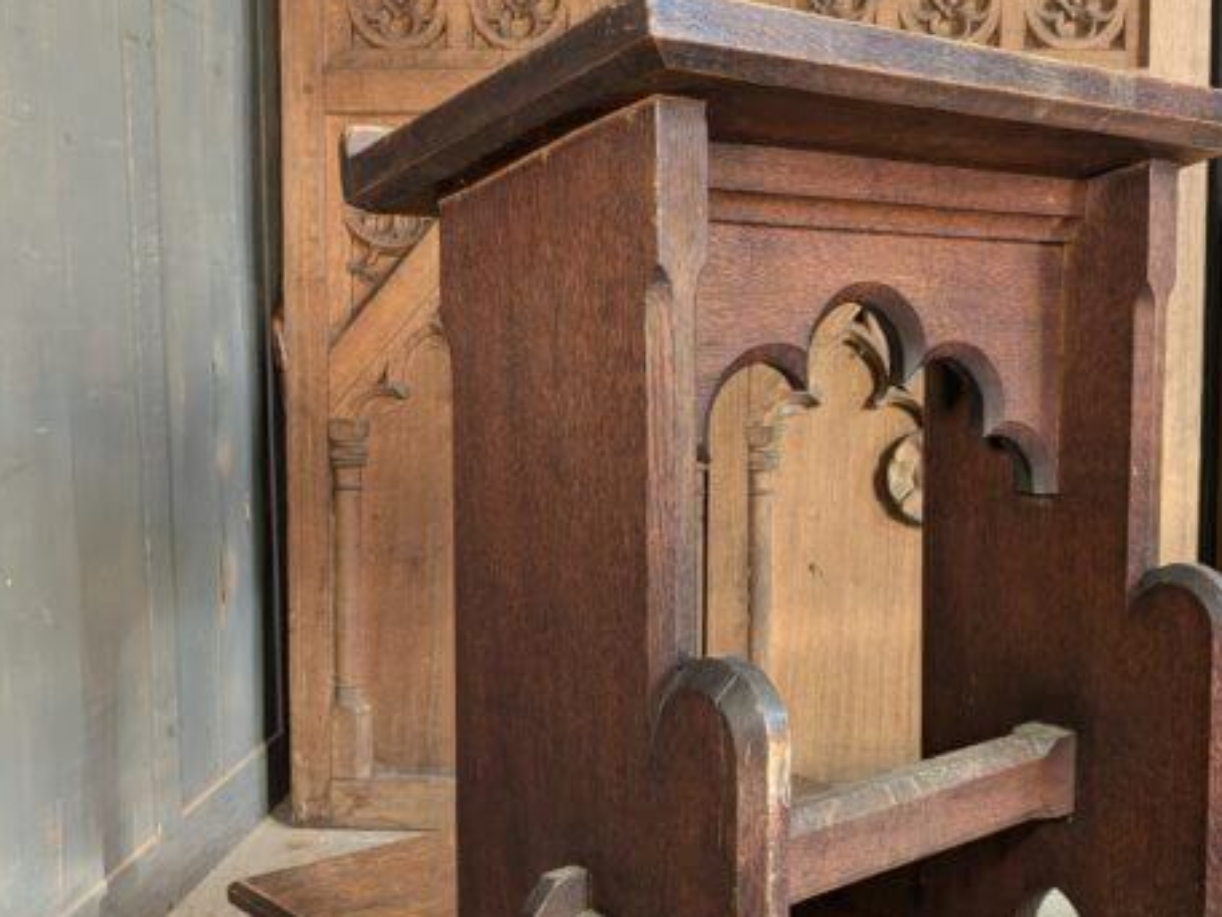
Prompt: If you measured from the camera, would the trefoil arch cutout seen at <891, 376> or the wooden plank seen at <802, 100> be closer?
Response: the wooden plank

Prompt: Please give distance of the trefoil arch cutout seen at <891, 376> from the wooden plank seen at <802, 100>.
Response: approx. 28.3cm

